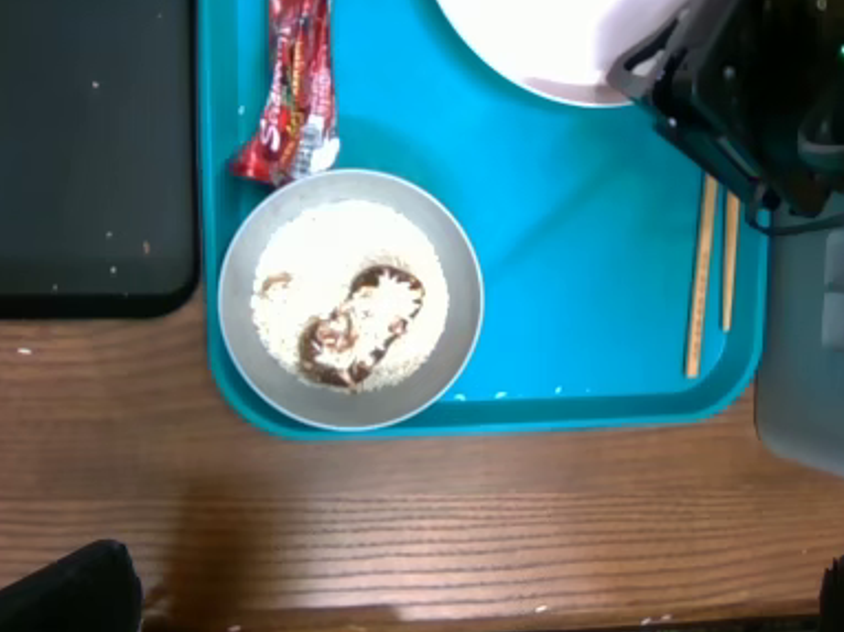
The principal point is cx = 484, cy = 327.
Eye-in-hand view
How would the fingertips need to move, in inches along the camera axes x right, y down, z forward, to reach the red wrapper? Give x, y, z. [-3.4, -4.5, 9.0]
